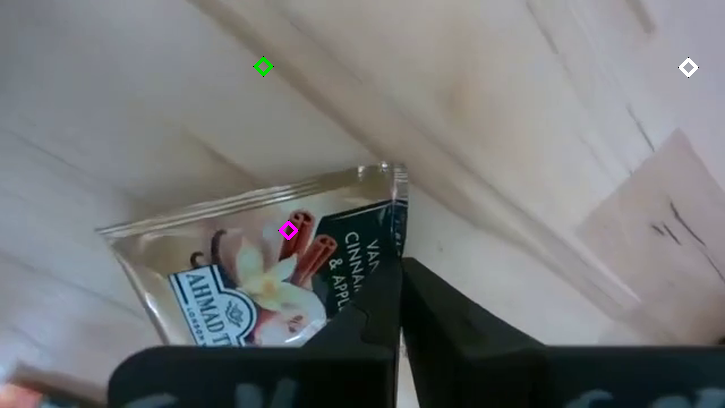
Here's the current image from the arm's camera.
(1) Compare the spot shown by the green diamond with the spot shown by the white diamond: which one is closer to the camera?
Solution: The spot shown by the green diamond
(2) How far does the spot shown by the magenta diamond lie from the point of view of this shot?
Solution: 0.101 meters
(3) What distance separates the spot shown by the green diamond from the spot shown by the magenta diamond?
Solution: 0.042 meters
